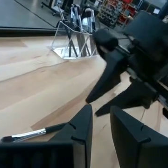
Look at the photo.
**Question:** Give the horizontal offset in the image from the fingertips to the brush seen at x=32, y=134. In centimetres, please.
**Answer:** Roughly 8.2 cm left.

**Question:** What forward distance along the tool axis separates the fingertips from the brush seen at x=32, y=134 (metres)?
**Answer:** About 0.061 m along the axis.

